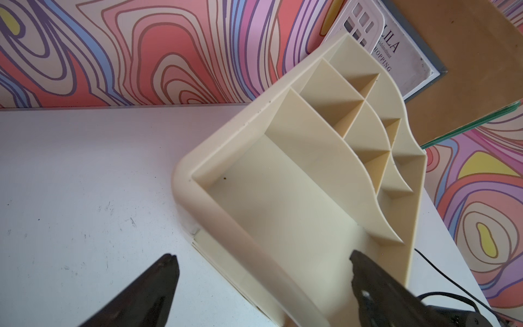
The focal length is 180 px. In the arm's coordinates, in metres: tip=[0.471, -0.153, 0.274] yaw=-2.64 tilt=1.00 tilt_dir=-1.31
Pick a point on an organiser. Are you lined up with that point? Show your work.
Organiser: at (298, 187)
Going straight down, the gripper lands at: (209, 264)
Error right in the picture ~ 0.048 m
Error up in the picture ~ 0.056 m
Picture right, in the arm's axes = (cos(yaw), sin(yaw)) = (cos(-2.64), sin(-2.64)) = (-0.877, -0.481)
Picture up, in the arm's axes = (-sin(yaw), cos(yaw)) = (0.481, -0.877)
Move = error right * picture right + error up * picture up = 0.048 * (-0.877, -0.481) + 0.056 * (0.481, -0.877) = (-0.015, -0.072) m
Goal = tip + move = (0.471, -0.153) + (-0.015, -0.072) = (0.456, -0.225) m
Distance to move = sqrt((-0.015)**2 + (-0.072)**2) = 0.074 m
Lined up (within 0.02 m)? 0.074 >= 0.02, so no
